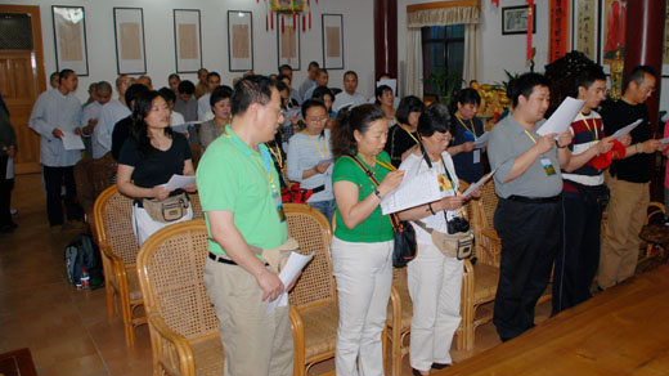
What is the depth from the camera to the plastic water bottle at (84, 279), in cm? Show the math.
Edge pixels: (85, 267), (83, 289)
Real size parallel to the image plane: about 16.3 cm
Size in pixels = sqrt((85 - 83)^2 + (289 - 267)^2) = 22 px
Focal length: about 550 px
Depth = focal length * real size / size in pixels = 550 * 16.3 / 22 = 407.5 cm
